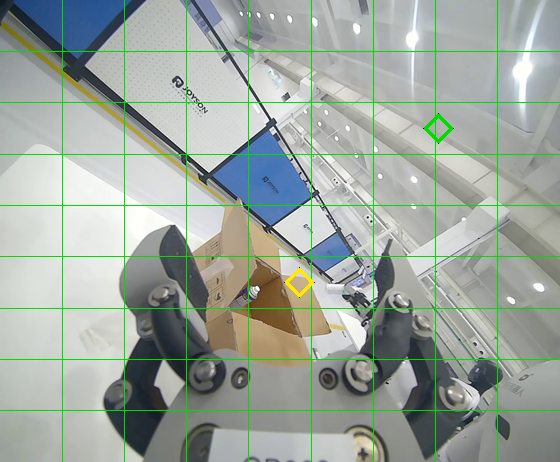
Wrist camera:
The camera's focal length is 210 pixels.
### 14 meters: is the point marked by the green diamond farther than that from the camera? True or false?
false

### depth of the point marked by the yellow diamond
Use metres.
The point marked by the yellow diamond sits about 0.78 meters away.

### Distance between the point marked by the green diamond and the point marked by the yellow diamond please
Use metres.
About 9.72 meters.

